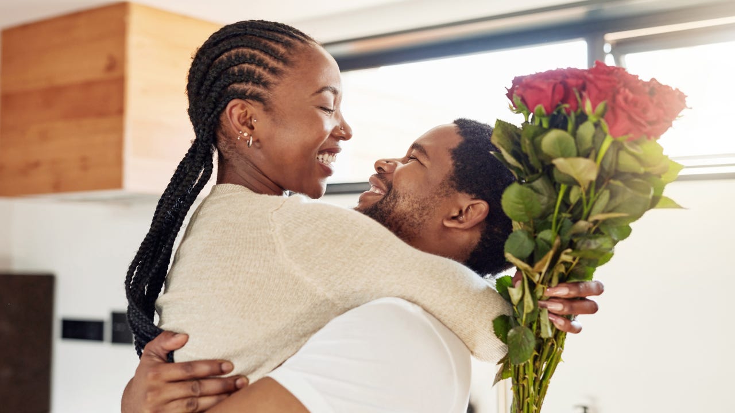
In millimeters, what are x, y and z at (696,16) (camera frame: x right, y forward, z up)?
(1040, 2248, 599)

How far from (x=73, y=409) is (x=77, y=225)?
87cm

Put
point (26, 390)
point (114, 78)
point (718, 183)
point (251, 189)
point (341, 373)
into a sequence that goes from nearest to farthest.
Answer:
point (341, 373)
point (251, 189)
point (718, 183)
point (114, 78)
point (26, 390)

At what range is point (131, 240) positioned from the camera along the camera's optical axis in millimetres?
3234

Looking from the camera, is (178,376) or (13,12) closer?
(178,376)

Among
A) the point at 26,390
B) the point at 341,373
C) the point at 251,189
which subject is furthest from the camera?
the point at 26,390

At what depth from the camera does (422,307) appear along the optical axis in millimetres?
952

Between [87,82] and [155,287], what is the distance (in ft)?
5.86

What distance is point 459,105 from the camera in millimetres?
2748

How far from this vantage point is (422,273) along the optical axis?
37.7 inches

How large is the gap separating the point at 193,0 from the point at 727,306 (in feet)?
6.69

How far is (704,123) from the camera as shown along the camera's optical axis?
2.28 meters

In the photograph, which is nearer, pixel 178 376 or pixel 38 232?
pixel 178 376

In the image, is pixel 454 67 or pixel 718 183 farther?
pixel 454 67

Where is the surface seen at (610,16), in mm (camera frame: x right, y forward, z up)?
(813, 2381, 635)

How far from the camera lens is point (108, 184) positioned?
8.66 ft

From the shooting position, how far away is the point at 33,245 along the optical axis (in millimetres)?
3543

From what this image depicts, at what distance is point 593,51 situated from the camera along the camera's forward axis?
2.42 metres

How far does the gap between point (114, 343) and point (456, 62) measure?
1.96 metres

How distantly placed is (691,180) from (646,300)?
391 mm

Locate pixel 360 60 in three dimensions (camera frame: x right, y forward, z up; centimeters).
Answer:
(-3, 300, 62)

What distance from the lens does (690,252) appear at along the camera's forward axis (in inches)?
84.7

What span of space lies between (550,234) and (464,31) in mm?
1886
